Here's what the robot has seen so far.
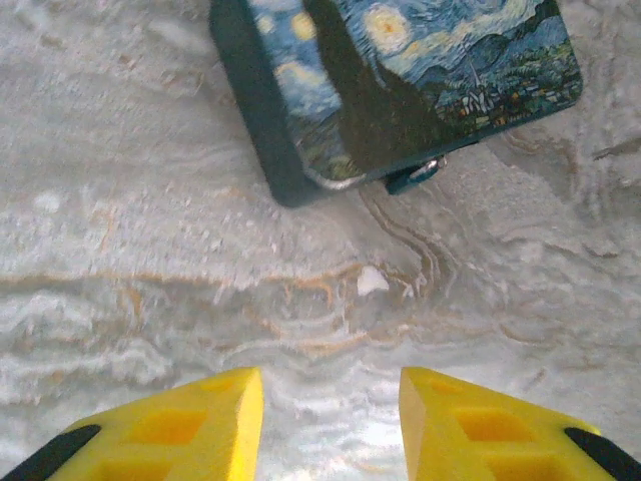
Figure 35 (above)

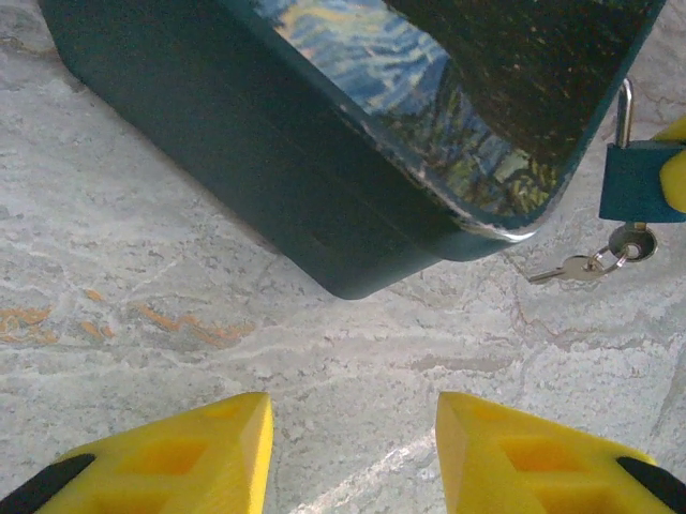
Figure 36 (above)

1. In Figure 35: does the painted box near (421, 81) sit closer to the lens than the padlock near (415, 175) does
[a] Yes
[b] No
[a]
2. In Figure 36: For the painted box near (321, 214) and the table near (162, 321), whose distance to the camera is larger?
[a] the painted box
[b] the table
[b]
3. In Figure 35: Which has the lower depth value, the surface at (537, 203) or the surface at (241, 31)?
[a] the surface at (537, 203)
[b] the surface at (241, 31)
[b]
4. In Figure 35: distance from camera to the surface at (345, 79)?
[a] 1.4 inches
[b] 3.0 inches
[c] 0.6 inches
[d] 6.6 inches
[d]
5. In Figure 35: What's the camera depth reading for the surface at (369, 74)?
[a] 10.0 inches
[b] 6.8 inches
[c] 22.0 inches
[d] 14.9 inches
[b]
